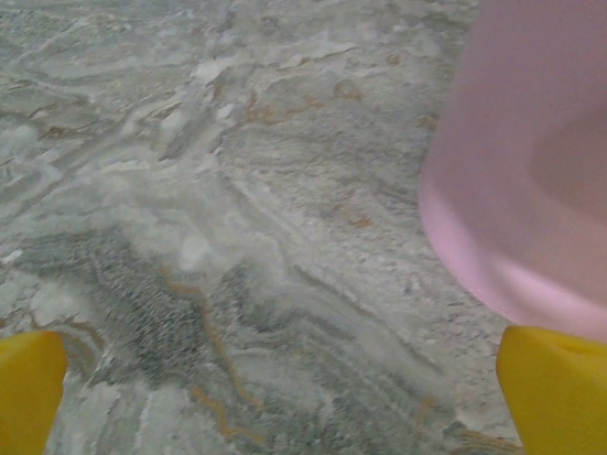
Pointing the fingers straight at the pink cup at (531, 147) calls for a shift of 6 centimetres to the right and 4 centimetres up.
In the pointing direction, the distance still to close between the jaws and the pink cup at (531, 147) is 3 centimetres.
